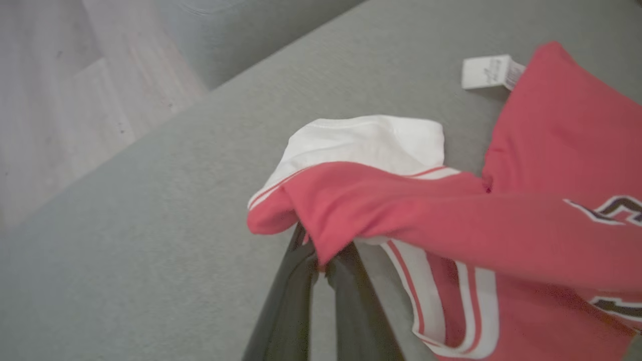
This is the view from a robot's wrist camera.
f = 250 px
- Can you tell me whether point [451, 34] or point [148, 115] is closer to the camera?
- Point [451, 34].
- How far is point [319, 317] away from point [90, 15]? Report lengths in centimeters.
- 139 cm.
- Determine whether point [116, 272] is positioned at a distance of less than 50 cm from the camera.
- Yes.
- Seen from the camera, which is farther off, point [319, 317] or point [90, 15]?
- Point [90, 15].
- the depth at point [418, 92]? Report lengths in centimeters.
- 23 cm.
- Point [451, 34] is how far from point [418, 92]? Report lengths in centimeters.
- 8 cm.
